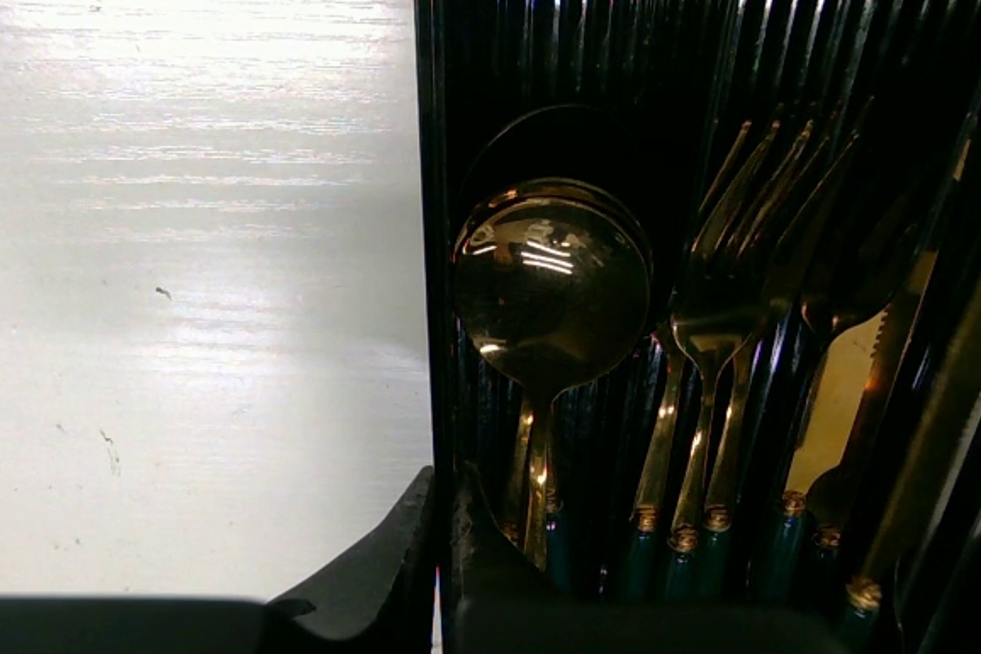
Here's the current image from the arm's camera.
Input: Please estimate the fingertips' distance from the spoon at pixel x=550, y=253.
(A) 0.054 m
(B) 0.035 m
Output: (A) 0.054 m
